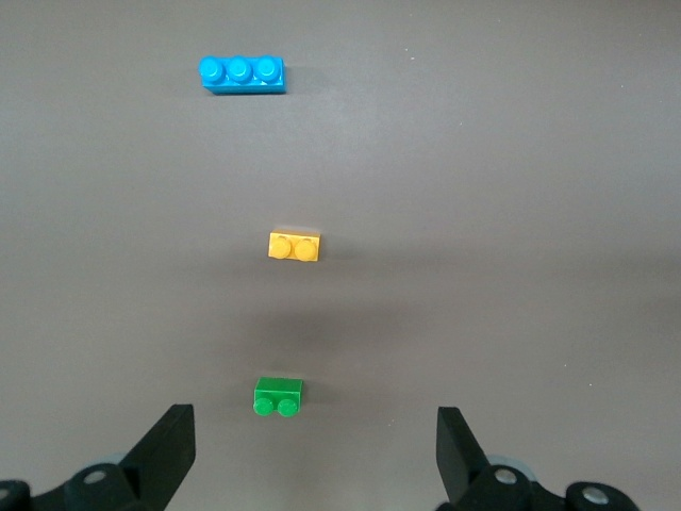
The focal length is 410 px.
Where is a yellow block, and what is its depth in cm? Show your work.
Location: (296, 245)
Opposite edges: (270, 243), (319, 247)
Apparent size = √((319 - 270)² + (247 - 243)²) = 49 px
Actual size ≈ 6.1 cm
Distance from the camera = focal length × actual size / apparent size = 410 × 6.1 / 49 = 51.0 cm
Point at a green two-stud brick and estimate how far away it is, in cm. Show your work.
Location: (280, 394)
Opposite edges: (255, 395), (300, 398)
Apparent size = √((300 - 255)² + (398 - 395)²) = 45 px
Actual size ≈ 6.2 cm
Distance from the camera = focal length × actual size / apparent size = 410 × 6.2 / 45 = 56.5 cm
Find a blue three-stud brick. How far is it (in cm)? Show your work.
Location: (226, 75)
Opposite edges: (201, 75), (284, 74)
Apparent size = √((284 - 201)² + (75 - 74)²) = 83 px
Actual size ≈ 9.4 cm
Distance from the camera = focal length × actual size / apparent size = 410 × 9.4 / 83 = 46.4 cm
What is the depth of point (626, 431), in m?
0.633
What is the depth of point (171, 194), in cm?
53.9
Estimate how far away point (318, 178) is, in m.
0.541
